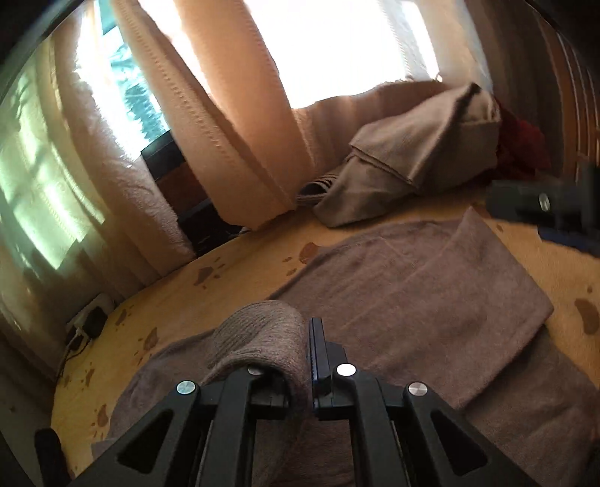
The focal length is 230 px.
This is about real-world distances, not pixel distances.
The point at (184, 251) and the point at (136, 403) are 26 cm apart.
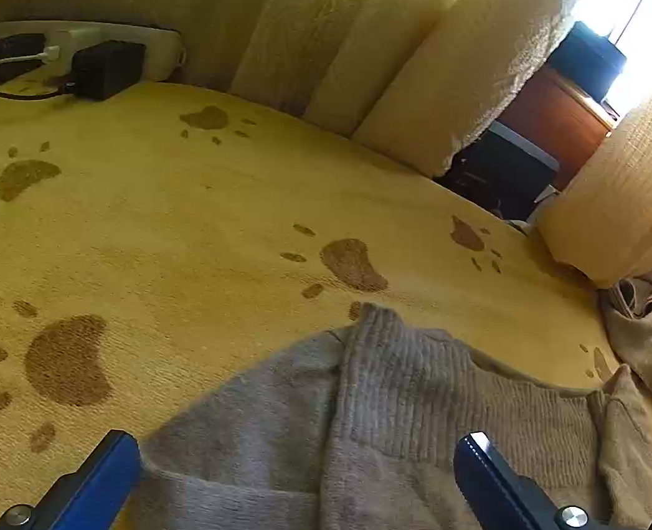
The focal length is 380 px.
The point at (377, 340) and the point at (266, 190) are 13 cm apart.
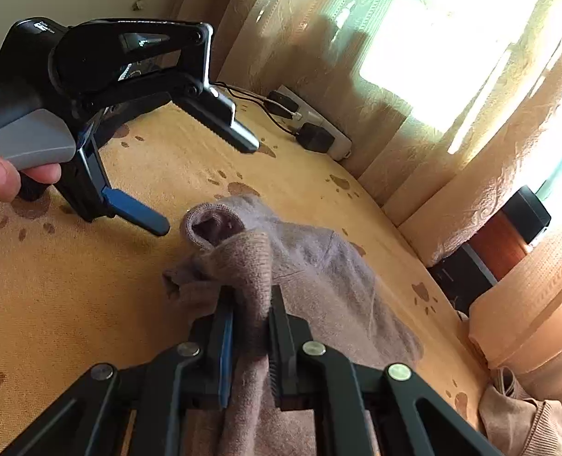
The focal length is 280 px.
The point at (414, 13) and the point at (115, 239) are 57 cm apart.
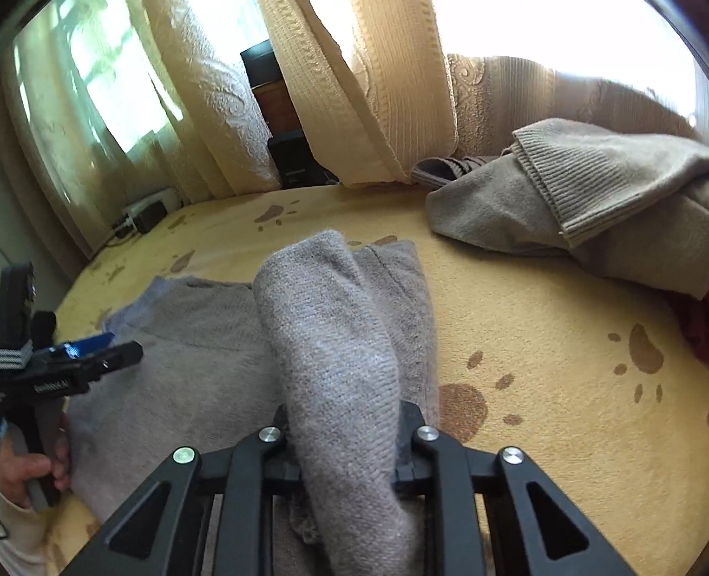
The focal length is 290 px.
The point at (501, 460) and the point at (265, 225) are 34 cm apart.
